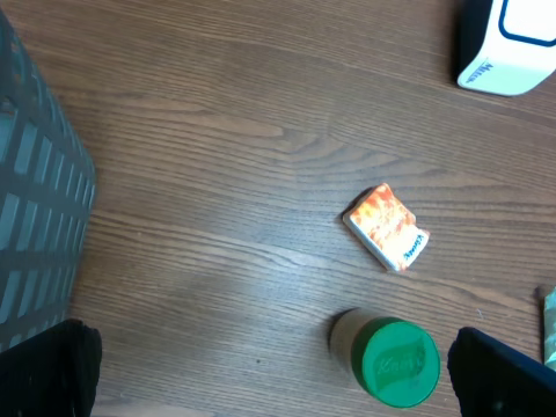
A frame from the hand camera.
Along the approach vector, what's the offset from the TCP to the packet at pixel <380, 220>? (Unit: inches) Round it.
Close to 10 in.
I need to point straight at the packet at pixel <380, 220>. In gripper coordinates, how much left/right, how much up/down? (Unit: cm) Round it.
It's 11 cm right and 10 cm down.
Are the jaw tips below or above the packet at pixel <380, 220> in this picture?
In the picture, the jaw tips are below the packet at pixel <380, 220>.
